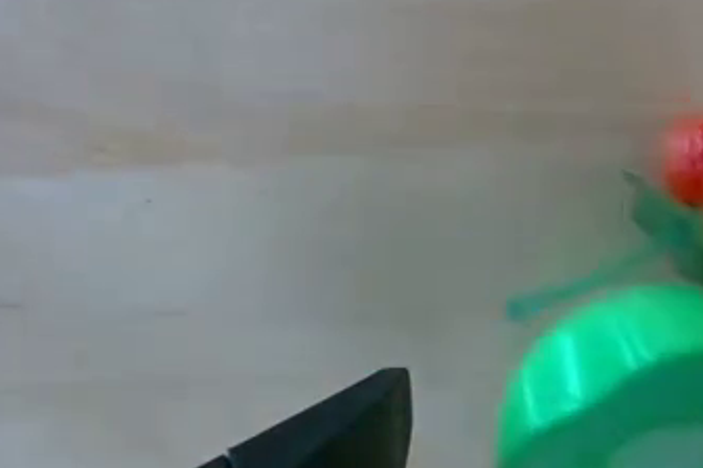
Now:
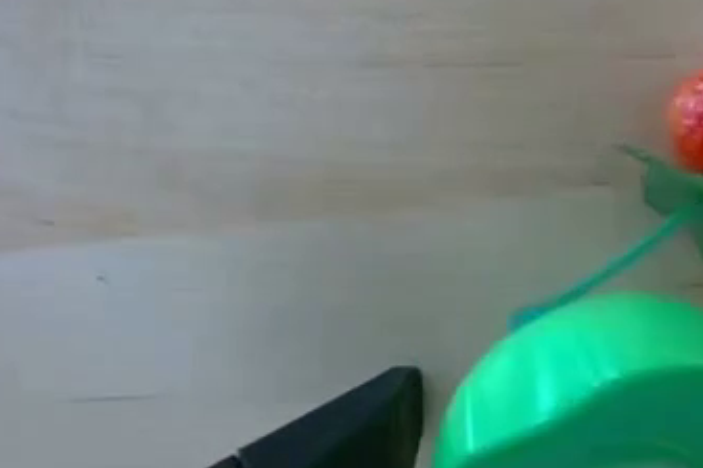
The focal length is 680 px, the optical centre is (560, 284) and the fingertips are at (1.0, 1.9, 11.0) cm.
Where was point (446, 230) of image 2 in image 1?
[451, 175]
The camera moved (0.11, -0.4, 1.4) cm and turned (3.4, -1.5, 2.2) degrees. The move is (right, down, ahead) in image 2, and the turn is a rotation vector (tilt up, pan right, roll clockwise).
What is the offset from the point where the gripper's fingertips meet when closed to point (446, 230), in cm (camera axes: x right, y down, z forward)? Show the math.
In image 1: (451, 175)
Lens distortion: small
Without the rotation = (451, 175) rotated by (-3.4, 1.5, -2.2) degrees = (467, 220)
Shift in x = 467 − 446 = 21 px
Pixels from centre = 467 − 560 = -93 px
Depth = (focal length × move right − pixels from centre × move ahead) ÷ shift = (680 × 0.11 − (-93) × 1.4) ÷ 21 = (74.8 − (-130.2)) ÷ 21 = 205 ÷ 21 = 9.8 cm
Right of the camera = (x − centre x) × depth ÷ focal length = (446 − 560) × 9.8 ÷ 680 = -1.6 cm
Down from the camera = (y − centre y) × depth ÷ focal length = (230 − 284) × 9.8 ÷ 680 = -0.8 cm
Offset = (right, down, depth) − fingertips = (-1.6, -0.8, 9.8) − (1.0, 1.9, 11.0) = (-2.6, -2.7, -1.2) cm
Would the fingertips close on that exact spot? no
